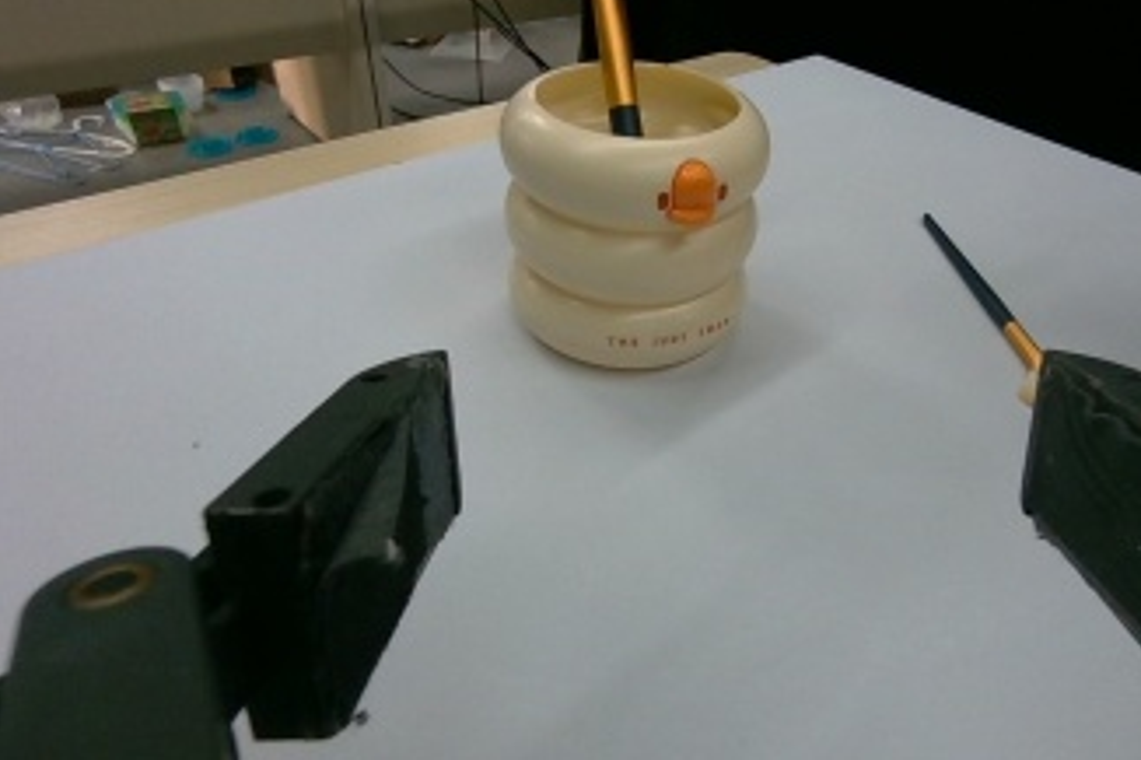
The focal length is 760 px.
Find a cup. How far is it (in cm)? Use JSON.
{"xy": [635, 222], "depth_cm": 26.5}
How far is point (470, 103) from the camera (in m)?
2.170
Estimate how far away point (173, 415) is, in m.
0.274
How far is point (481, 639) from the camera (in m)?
0.218
